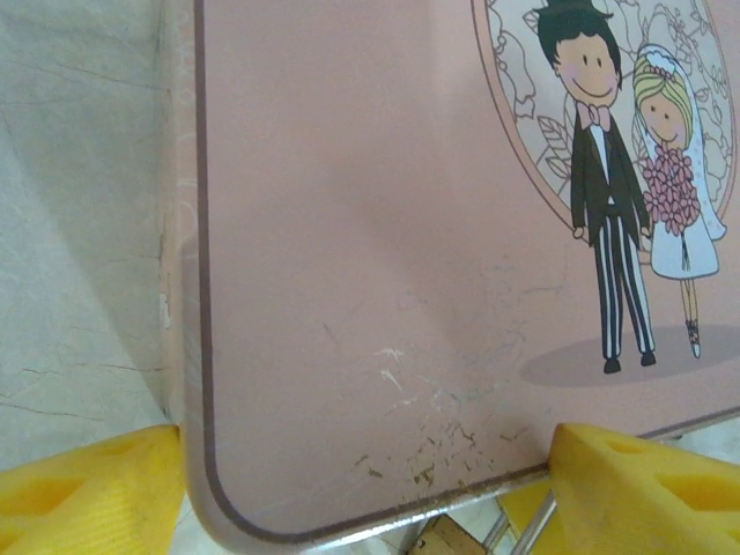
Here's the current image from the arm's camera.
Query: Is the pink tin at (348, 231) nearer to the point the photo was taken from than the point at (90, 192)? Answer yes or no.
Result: yes
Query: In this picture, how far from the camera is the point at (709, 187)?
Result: That's 5.4 inches.
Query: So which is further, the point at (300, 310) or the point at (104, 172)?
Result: I think the point at (104, 172).
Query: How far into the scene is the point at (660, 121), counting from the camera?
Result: The depth is 5.2 inches.
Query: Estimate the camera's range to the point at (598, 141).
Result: 4.7 inches.
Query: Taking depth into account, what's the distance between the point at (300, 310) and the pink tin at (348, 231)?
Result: Close to 0.7 inches.
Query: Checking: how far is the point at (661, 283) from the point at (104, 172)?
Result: ~6.5 inches
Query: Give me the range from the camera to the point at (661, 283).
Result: That's 4.8 inches.
